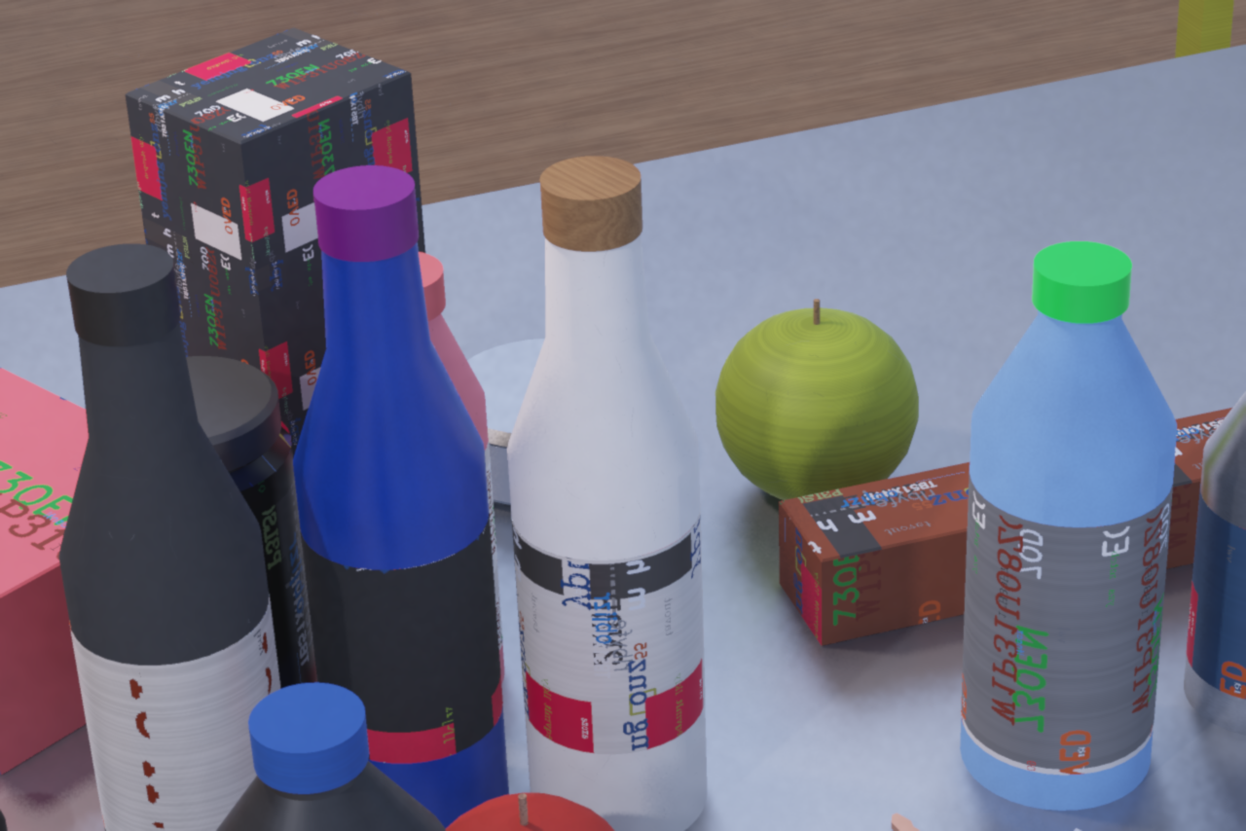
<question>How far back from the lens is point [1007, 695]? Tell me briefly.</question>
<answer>891 mm or so.</answer>
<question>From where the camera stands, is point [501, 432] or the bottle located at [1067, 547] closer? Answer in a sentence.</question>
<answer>That would be the bottle located at [1067, 547].</answer>
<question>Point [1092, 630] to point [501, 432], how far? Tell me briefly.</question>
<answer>283 mm or so.</answer>
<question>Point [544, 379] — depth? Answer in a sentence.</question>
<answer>The depth is 828 mm.</answer>
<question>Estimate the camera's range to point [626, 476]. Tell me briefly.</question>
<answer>Maybe 826 mm.</answer>
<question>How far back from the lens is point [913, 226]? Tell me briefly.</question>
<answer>Estimated at 1279 mm.</answer>
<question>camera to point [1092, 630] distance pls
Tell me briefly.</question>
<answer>Somewhere near 869 mm.</answer>
